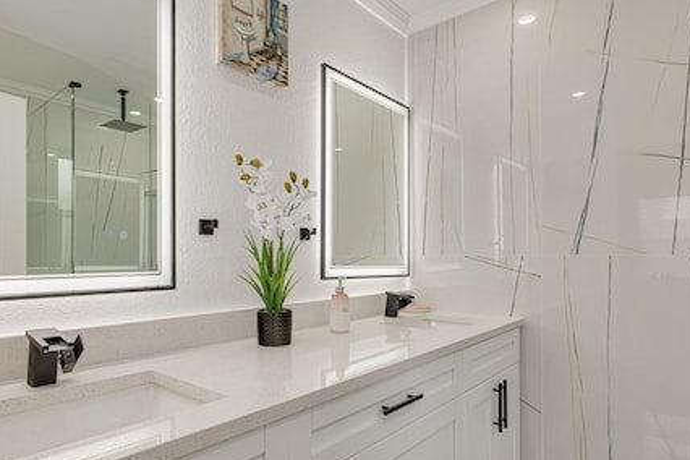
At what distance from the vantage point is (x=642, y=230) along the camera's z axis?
1.91 metres

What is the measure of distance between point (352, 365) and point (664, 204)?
1.46 m

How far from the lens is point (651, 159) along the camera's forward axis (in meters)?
1.91

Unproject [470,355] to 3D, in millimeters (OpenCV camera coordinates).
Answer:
(448, 459, 1656)

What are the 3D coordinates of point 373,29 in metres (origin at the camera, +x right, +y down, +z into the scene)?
(0.13, -1.02, 2.40)

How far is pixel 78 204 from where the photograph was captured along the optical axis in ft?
3.87

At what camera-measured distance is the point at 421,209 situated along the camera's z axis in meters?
2.55

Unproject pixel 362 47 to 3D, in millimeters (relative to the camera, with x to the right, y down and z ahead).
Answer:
(74, -901, 2316)

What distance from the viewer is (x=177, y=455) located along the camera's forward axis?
0.68 meters

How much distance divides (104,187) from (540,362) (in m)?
1.91

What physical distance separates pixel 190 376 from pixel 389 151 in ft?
5.62

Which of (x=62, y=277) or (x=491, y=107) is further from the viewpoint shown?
(x=491, y=107)

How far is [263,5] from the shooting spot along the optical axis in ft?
5.67

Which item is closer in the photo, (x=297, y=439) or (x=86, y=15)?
(x=297, y=439)

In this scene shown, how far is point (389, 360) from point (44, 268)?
3.10ft

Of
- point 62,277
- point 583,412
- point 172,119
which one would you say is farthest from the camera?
point 583,412

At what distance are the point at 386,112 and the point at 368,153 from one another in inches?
11.9

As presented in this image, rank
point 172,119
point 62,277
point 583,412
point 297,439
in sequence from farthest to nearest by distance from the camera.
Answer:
point 583,412
point 172,119
point 62,277
point 297,439

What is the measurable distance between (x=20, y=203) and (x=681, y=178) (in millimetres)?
2226

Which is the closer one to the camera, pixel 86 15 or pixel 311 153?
pixel 86 15

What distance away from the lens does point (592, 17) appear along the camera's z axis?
2086 mm

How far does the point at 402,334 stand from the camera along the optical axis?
172 centimetres

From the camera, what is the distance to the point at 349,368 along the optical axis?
1.16 metres
